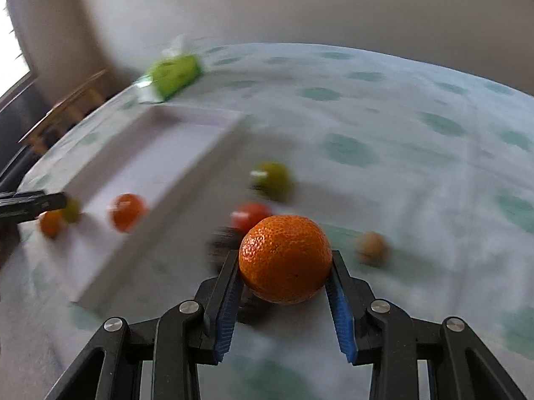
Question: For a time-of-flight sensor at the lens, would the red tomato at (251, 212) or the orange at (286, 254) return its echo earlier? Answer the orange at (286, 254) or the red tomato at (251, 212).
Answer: The orange

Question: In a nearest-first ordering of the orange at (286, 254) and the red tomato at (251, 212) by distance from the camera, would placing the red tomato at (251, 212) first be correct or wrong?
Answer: Wrong

